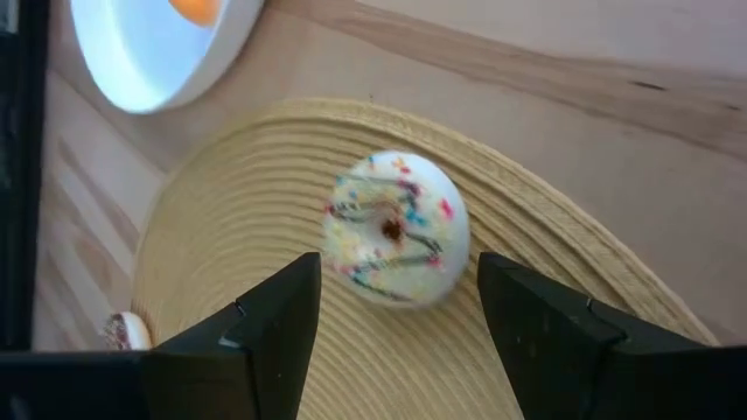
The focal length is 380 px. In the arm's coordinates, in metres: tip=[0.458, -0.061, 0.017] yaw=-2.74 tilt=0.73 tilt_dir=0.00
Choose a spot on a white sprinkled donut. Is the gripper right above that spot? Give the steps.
White sprinkled donut: at (397, 244)
Spot straight below the gripper: (409, 272)
Gap right in the picture ~ -0.004 m
Gap up in the picture ~ 0.007 m
Picture right, in the arm's axes = (cos(yaw), sin(yaw)) = (cos(-2.74), sin(-2.74)) = (-0.920, -0.391)
Picture up, in the arm's axes = (-sin(yaw), cos(yaw)) = (0.391, -0.920)
Move = gap right * picture right + gap up * picture up = -0.004 * (-0.920, -0.391) + 0.007 * (0.391, -0.920) = (0.006, -0.005) m
Target = tip + move = (0.458, -0.061) + (0.006, -0.005) = (0.464, -0.066) m
Length of the move = sqrt(0.006**2 + (-0.005)**2) = 0.008 m
Lined up (within 0.02 m)? 0.008 < 0.02, so yes
